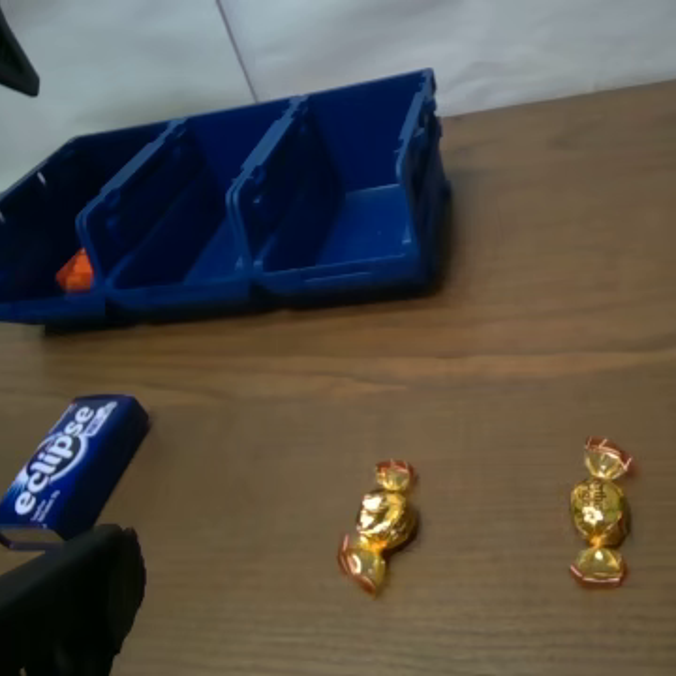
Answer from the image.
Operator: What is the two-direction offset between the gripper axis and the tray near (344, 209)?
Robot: In the gripper's frame, pointing the fingers straight at the tray near (344, 209) calls for a shift of 7.4 cm to the left and 5.7 cm down.
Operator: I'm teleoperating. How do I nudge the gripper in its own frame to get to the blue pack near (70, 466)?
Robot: Shift 17.2 cm to the left, 11.1 cm down and 14.7 cm forward.
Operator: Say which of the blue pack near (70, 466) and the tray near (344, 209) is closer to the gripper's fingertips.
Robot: The blue pack is nearer.
